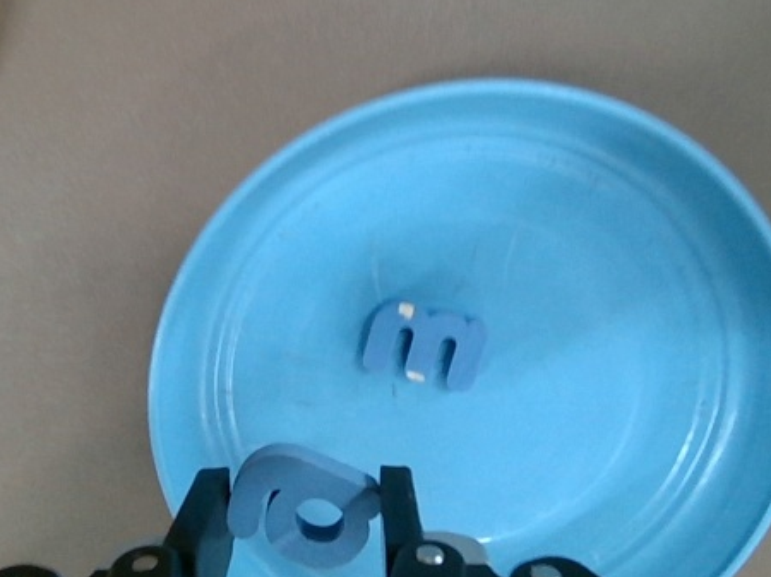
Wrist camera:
Q1. i need the depth for the chunky blue round-looped toy letter at pixel 283,473
A1. 5.8 inches

Q2. Looking at the chunky blue round-looped toy letter at pixel 283,473, how wide is it?
A2. 1.3 inches

Q3. What's the depth of the blue plate in this frame?
A3. 8.7 inches

